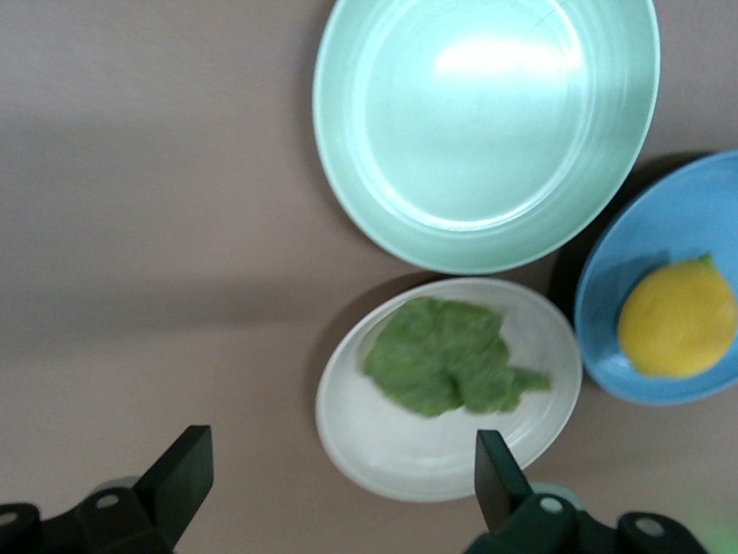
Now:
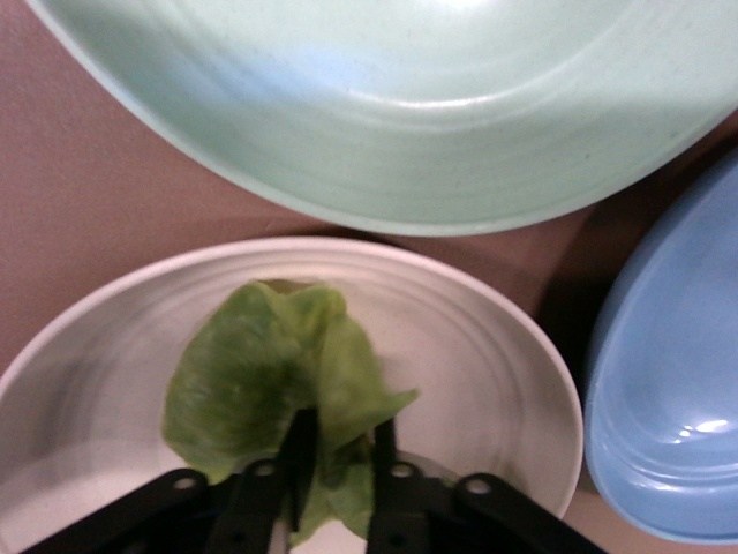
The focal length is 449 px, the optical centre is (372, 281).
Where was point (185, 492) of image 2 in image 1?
on the gripper
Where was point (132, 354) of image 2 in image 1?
[370, 339]
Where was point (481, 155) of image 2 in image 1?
[507, 234]
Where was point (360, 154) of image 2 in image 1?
[459, 244]
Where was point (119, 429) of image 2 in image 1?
[362, 375]
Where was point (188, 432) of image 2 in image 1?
[396, 370]
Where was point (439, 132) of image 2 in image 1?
[489, 228]
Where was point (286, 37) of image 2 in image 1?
[426, 207]
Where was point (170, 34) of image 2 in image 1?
[391, 219]
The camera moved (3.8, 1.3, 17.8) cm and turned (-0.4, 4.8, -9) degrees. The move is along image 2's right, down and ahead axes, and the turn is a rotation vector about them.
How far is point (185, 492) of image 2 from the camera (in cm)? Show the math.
Same point in image 1: it moves with the camera, so can't triangulate
Estimated depth ≈ 10.9 cm
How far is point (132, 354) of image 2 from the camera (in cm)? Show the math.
Same point in image 1: (370, 339)
Lens distortion: small
Corrected for the turn = (370, 339) rotated by (0.4, -4.8, 9) degrees = (324, 332)
Parallax in x = 324 - 132 = 192 px
Pixels from centre = 324 - 372 = -48 px
Depth = (focal length · move right - pixels from centre · move ahead) / parallax = (449 · 3.8 - (-48) · 17.8) / 192 = (1706.2 - (-854.4)) / 192 = 2560.6 / 192 = 13.3 cm
